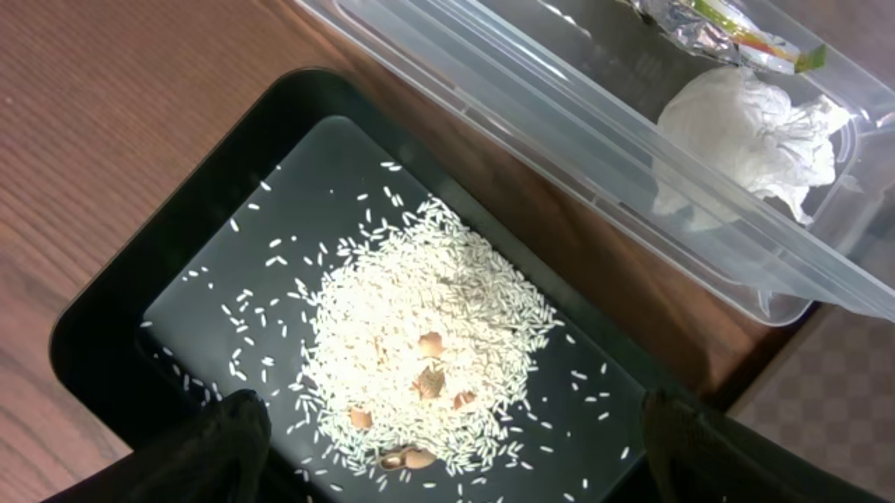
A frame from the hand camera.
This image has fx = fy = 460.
Operator: Please find the distance between the black tray at x=312, y=112 and the gripper's fingertips. (in centimeters)
Robot: 19.0 centimeters, roughly.
